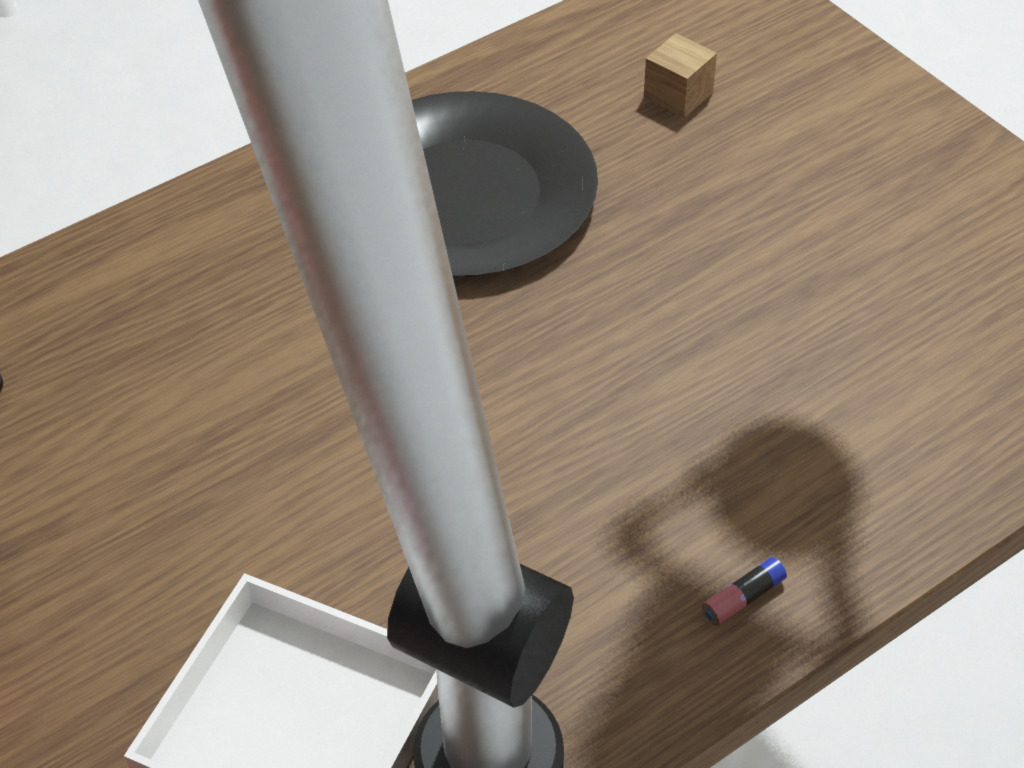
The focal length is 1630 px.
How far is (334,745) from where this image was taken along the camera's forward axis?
0.841 metres

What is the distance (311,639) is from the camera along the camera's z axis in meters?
0.882

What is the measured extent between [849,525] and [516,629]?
31.4 cm

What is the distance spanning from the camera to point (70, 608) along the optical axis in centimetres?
90.1

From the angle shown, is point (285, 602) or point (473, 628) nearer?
point (473, 628)

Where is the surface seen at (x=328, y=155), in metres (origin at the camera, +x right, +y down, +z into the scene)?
(-0.046, -0.057, 0.408)

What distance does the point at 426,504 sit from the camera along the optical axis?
1.879 feet

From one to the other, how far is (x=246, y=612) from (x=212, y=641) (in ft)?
0.113

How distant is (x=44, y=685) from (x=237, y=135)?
131.0 cm

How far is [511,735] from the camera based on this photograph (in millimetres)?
760

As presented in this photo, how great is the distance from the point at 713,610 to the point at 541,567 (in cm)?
10.1

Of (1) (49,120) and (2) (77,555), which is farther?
(1) (49,120)

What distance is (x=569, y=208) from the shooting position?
1080 mm

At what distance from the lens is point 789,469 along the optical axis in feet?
3.132

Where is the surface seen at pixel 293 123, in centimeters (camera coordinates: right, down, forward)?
(-5.3, -6.4, 39.7)

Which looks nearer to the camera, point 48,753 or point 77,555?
point 48,753

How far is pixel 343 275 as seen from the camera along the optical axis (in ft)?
1.483
